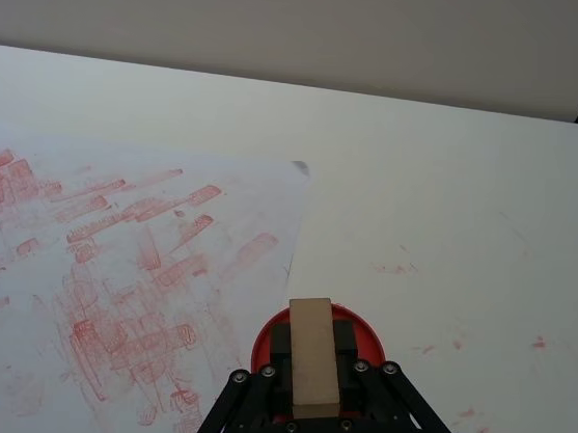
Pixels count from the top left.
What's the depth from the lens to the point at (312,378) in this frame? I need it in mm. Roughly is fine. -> 143 millimeters
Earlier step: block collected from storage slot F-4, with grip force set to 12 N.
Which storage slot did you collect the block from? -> I collected the block from storage slot F-4.
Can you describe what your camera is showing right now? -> My gripper is holding a light wooden block over a round red object on a white surface, with a sheet of paper covered in red marks to the left.
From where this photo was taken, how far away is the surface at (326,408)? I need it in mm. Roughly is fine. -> 138 millimeters
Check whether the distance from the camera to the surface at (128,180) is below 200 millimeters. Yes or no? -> no
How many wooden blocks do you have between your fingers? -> One wooden block
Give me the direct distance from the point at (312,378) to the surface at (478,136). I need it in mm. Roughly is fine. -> 263 millimeters
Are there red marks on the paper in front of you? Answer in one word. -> Yes
